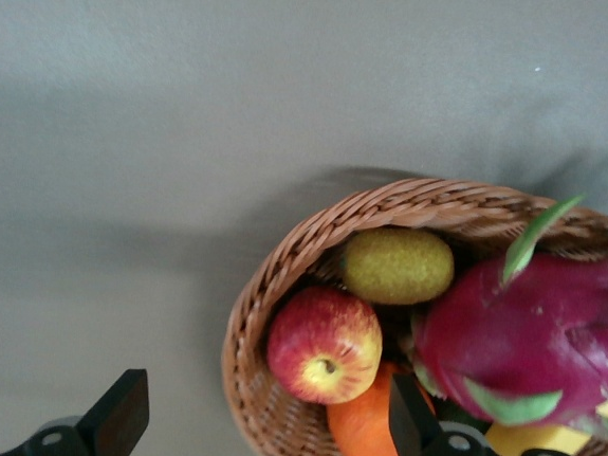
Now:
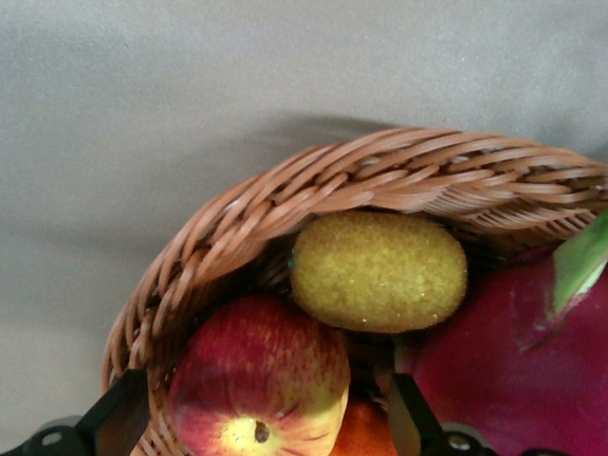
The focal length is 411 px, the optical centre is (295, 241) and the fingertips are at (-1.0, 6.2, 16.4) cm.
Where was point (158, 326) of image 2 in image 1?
[265, 303]
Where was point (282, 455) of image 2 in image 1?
[343, 382]
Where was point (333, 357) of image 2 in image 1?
[372, 320]
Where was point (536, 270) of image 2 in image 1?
[495, 260]
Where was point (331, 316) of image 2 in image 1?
[370, 293]
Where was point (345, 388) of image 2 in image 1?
[380, 340]
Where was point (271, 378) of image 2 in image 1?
[337, 330]
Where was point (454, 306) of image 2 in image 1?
[446, 285]
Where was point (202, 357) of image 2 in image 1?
[291, 321]
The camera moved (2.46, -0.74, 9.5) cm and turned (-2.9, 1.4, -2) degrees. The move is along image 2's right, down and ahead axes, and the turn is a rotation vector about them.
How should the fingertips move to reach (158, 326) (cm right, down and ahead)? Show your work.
Same point in image 1: (265, 303)
Lens distortion: small
Without the rotation = (265, 303) rotated by (2.9, -1.4, 2) degrees = (253, 281)
Parallax in x = 253 - 158 = 95 px
Pixels from centre = 253 - 295 = -42 px
Depth = (focal length * move right - pixels from centre * move ahead) / parallax = (411 * 2.46 - (-42) * 9.5) / 95 = (1011.06 - (-399)) / 95 = 1410.06 / 95 = 14.8 cm
Right of the camera = (x - centre x) * depth / focal length = (158 - 295) * 14.8 / 411 = -4.9 cm
Down from the camera = (y - centre y) * depth / focal length = (326 - 241) * 14.8 / 411 = 3.1 cm
Offset = (right, down, depth) - fingertips = (-4.9, 3.1, 14.8) - (-1.0, 6.2, 16.4) = (-3.9, -3.1, -1.6) cm
Between the fingers? no
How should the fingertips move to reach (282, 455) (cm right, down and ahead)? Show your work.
Same point in image 1: (343, 382)
Lens distortion: small
Without the rotation = (343, 382) rotated by (2.9, -1.4, 2) degrees = (328, 360)
Parallax in y = 360 - 455 = -95 px
Pixels from centre = 360 - 241 = 119 px
Depth = (focal length * move down - pixels from centre * move ahead) / parallax = (411 * (-0.74) - 119 * 9.5) / (-95) = (-304.14 - 1130.5) / (-95) = -1434.64 / (-95) = 15.1 cm
Right of the camera = (x - centre x) * depth / focal length = (282 - 295) * 15.1 / 411 = -0.5 cm
Down from the camera = (y - centre y) * depth / focal length = (455 - 241) * 15.1 / 411 = 7.9 cm
Offset = (right, down, depth) - fingertips = (-0.5, 7.9, 15.1) - (-1.0, 6.2, 16.4) = (0.5, 1.7, -1.3) cm
Between the fingers? maybe
